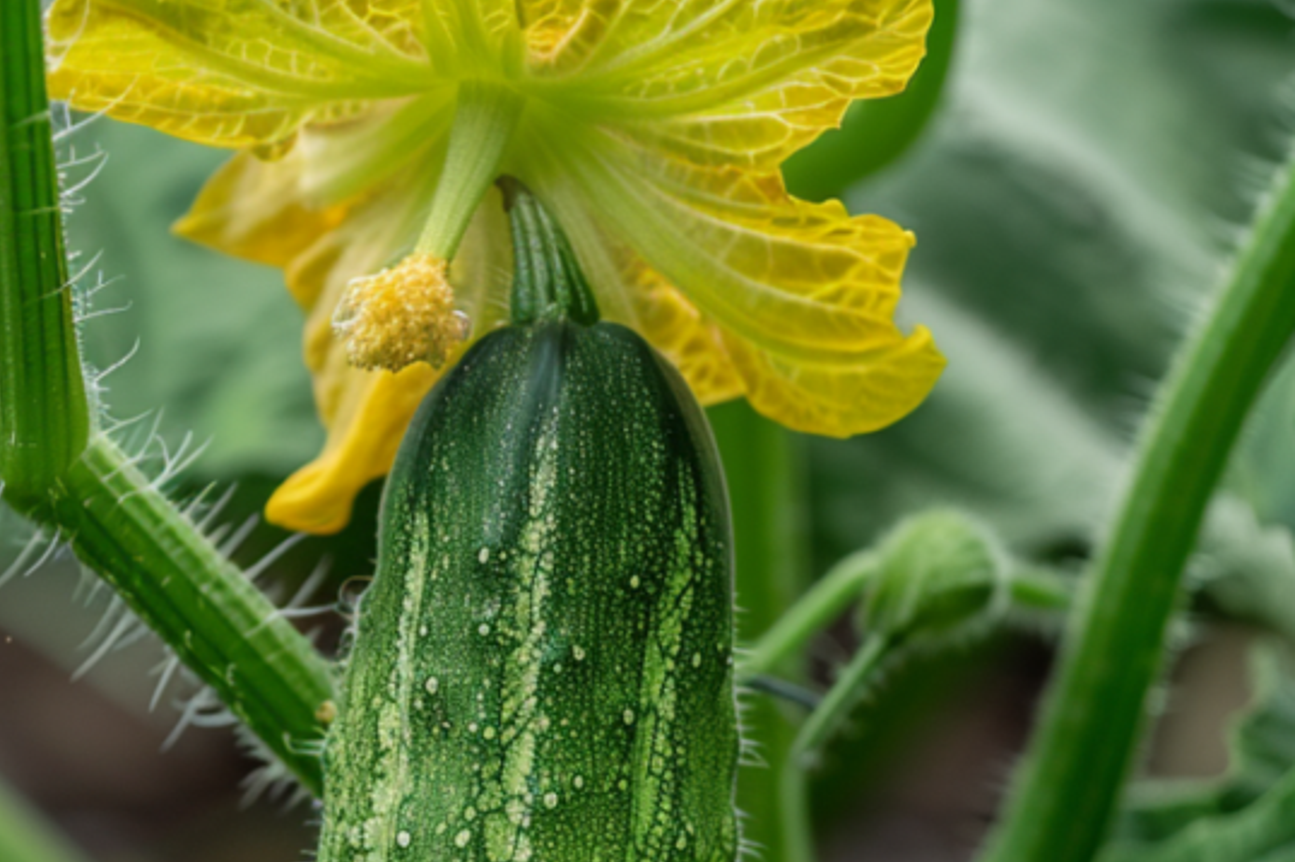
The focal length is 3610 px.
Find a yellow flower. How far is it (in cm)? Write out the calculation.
Position in the image: (533, 107)
Edge pixels: (58, 46), (908, 239)
Size in the image = sqrt((908 - 58)^2 + (239 - 46)^2) = 872 px
Actual size ≈ 7.9 cm
Distance from the camera = focal length * actual size / size in the image = 3610 * 7.9 / 872 = 32.7 cm
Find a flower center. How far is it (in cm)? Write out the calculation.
Position in the image: (427, 273)
Edge pixels: (376, 367), (504, 87)
Size in the image = sqrt((504 - 376)^2 + (367 - 87)^2) = 308 px
Actual size ≈ 2.7 cm
Distance from the camera = focal length * actual size / size in the image = 3610 * 2.7 / 308 = 31.6 cm
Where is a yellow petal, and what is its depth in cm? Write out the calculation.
Position in the image: (718, 49)
Edge pixels: (528, 49), (920, 49)
Size in the image = 920 - 528 = 392 px
Actual size ≈ 3.5 cm
Distance from the camera = focal length * actual size / size in the image = 3610 * 3.5 / 392 = 32.2 cm
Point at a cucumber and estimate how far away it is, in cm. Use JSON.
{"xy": [535, 769], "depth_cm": 31.4}
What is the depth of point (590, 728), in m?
0.315
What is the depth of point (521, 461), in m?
0.322
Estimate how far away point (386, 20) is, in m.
0.322
